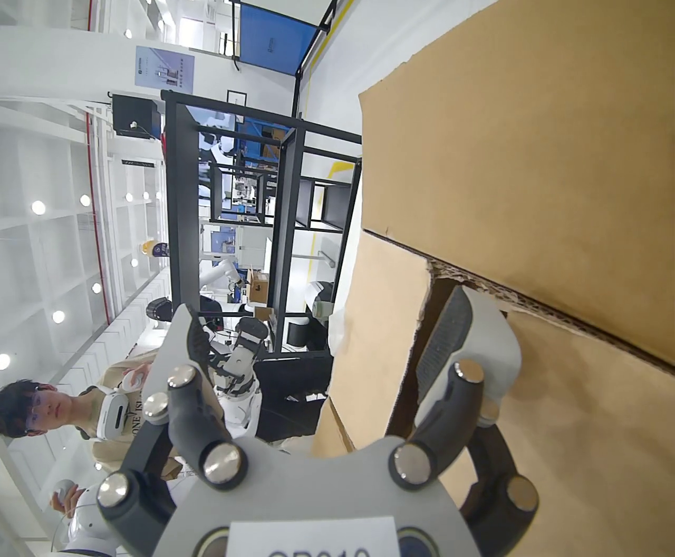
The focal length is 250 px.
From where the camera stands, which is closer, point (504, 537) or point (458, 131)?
point (504, 537)

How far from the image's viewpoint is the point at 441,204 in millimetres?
146

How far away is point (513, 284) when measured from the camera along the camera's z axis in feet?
0.363

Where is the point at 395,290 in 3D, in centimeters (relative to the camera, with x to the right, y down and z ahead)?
(4.8, 1.2, 20.5)

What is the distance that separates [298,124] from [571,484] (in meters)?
0.819

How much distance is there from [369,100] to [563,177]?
0.178 m

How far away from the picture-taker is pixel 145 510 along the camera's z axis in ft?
0.190

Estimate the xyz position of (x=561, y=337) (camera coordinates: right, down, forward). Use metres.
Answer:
(0.085, 0.023, 0.093)

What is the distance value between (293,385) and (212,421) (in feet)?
3.245

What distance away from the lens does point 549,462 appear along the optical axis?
0.305 feet

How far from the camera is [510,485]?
0.206 feet

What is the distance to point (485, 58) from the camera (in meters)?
0.103

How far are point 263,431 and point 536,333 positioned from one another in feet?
3.245

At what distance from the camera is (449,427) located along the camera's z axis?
0.200 ft

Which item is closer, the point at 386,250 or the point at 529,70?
the point at 529,70

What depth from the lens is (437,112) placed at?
137mm

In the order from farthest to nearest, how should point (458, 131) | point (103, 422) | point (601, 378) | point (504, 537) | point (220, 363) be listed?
point (103, 422), point (220, 363), point (458, 131), point (601, 378), point (504, 537)

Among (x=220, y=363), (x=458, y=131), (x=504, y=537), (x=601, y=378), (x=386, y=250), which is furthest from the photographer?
(x=220, y=363)

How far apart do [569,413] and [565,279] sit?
0.158 feet

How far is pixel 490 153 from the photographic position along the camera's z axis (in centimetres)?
11.0

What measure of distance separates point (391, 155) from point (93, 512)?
733 mm

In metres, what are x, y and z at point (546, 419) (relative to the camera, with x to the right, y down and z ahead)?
(0.082, 0.056, 0.096)

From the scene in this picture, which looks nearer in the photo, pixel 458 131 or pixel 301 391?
pixel 458 131
